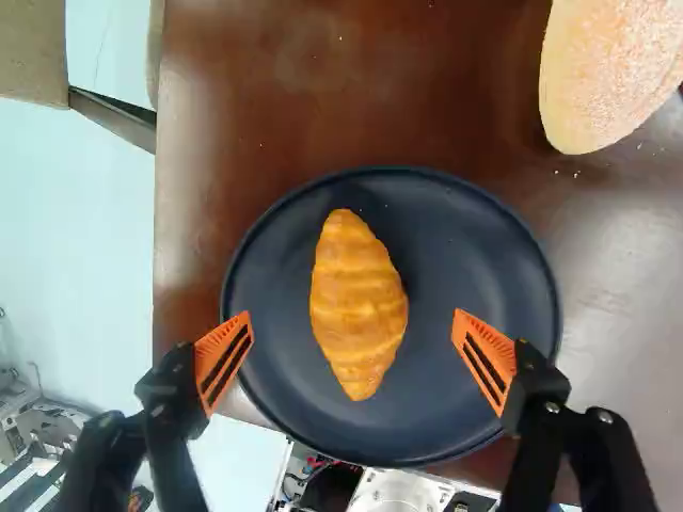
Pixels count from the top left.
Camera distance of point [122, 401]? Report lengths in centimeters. About 129.8 centimeters
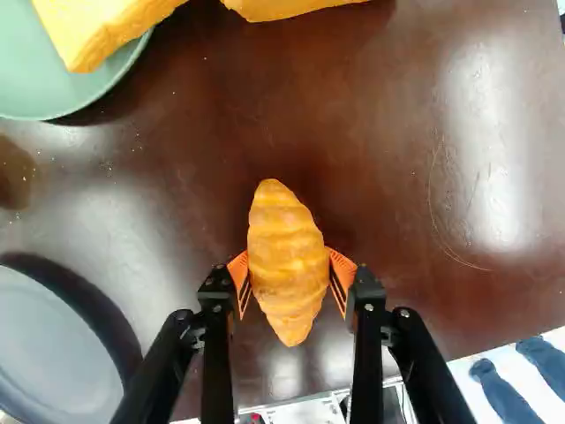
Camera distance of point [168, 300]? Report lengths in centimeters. About 21.2 centimeters
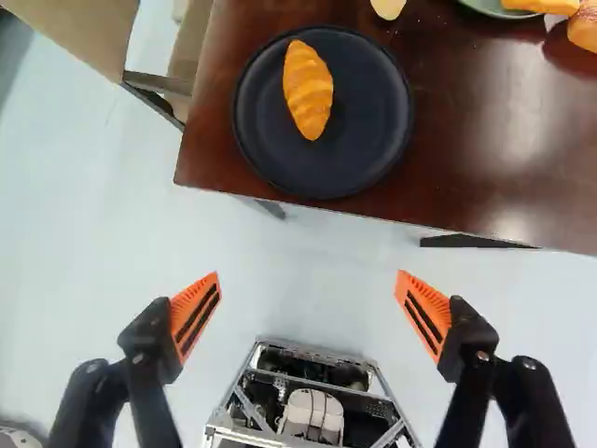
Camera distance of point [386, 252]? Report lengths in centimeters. About 99.5 centimeters
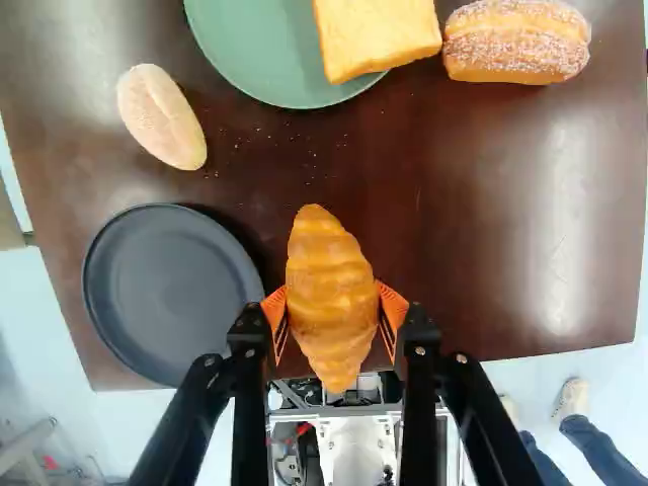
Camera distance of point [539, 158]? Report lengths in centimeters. About 26.6 centimeters
